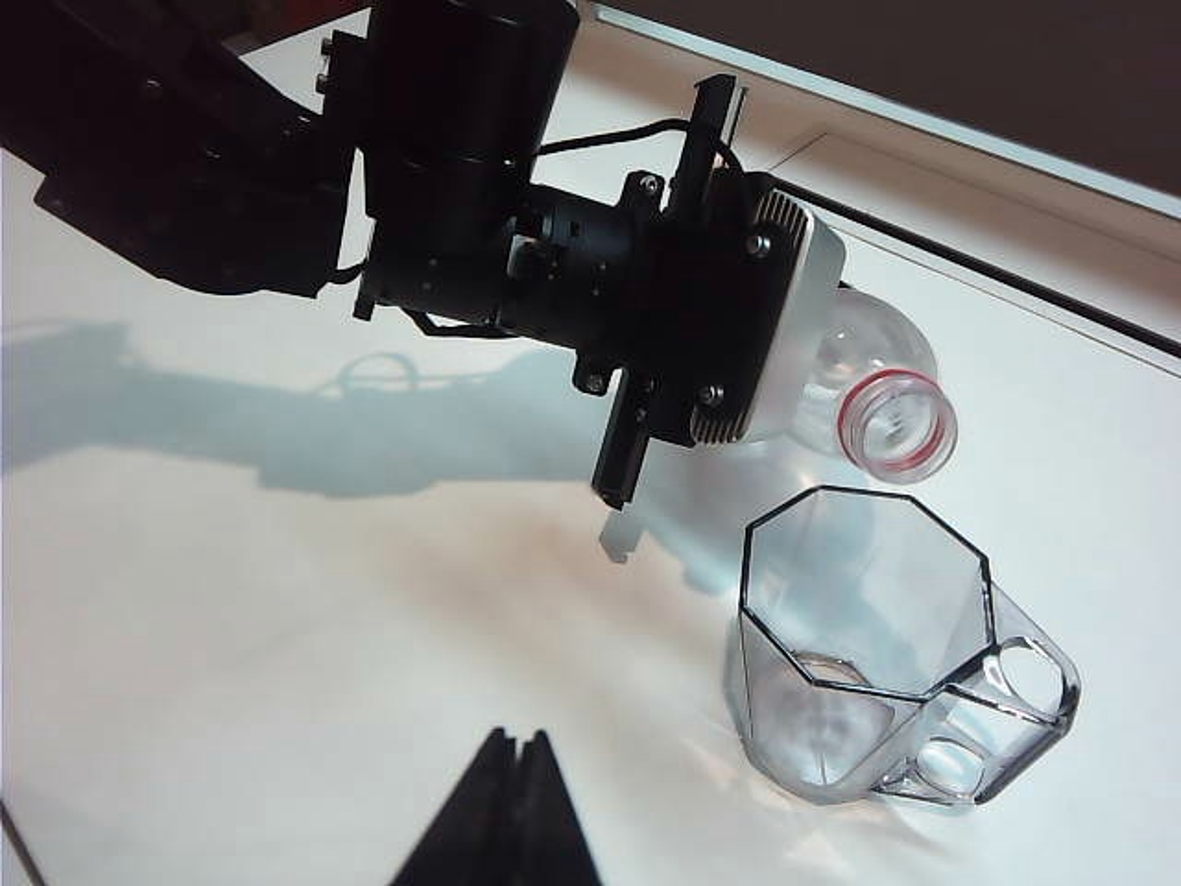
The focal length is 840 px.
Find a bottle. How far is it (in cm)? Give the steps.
Position in the image: (875, 410)
Edges: (811, 365), (955, 414)
Size in pixels = sqrt((955 - 811)^2 + (414 - 365)^2) = 152 px
True size ≈ 4.6 cm
Depth = focal length * true size / size in pixels = 840 * 4.6 / 152 = 25.4 cm
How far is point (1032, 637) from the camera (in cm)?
25.6
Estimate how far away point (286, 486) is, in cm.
43.7
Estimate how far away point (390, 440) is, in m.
0.458
